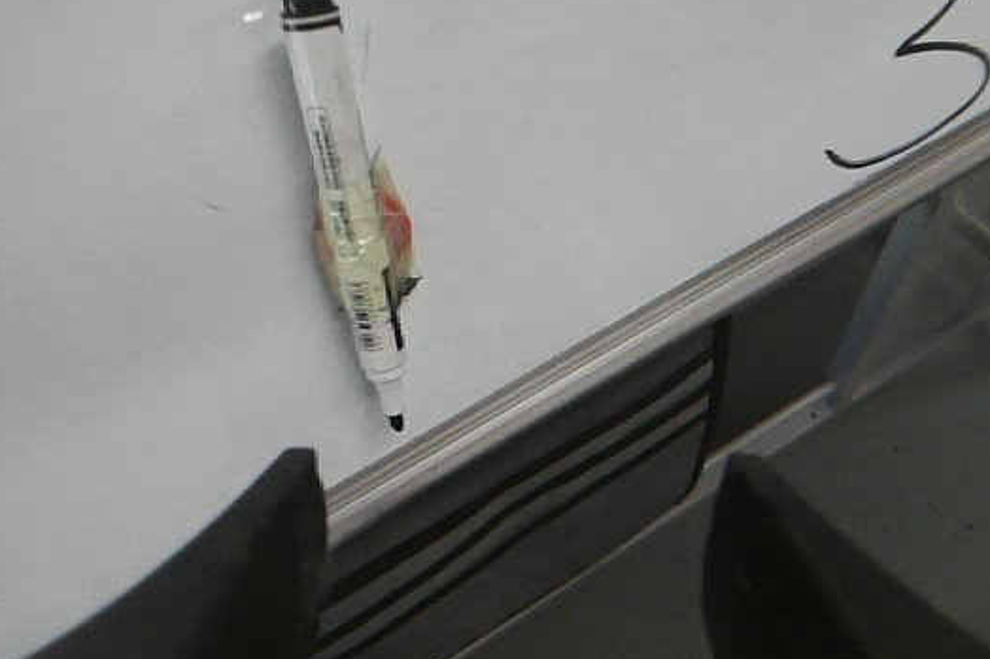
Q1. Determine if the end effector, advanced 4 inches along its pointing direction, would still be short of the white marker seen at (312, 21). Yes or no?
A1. yes

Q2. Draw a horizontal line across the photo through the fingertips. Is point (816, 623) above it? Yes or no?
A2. no

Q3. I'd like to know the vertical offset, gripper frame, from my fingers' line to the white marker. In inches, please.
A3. 1.7 inches up

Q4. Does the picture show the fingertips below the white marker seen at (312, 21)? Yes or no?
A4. yes

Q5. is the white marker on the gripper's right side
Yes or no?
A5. no

